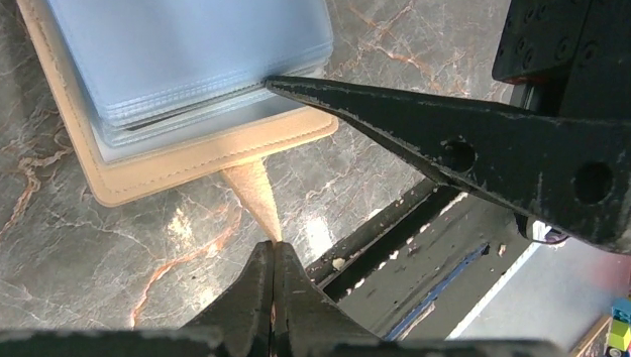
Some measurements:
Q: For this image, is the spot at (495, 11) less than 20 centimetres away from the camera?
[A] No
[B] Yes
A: A
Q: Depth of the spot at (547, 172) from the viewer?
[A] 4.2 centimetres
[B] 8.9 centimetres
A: B
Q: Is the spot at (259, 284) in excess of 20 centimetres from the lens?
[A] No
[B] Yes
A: A
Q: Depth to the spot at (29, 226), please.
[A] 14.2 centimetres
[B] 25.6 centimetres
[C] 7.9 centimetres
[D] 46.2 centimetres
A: A
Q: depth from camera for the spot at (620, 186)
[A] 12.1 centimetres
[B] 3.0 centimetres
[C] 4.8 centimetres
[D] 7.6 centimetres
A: D
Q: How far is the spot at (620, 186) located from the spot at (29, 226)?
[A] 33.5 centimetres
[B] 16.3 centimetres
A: B
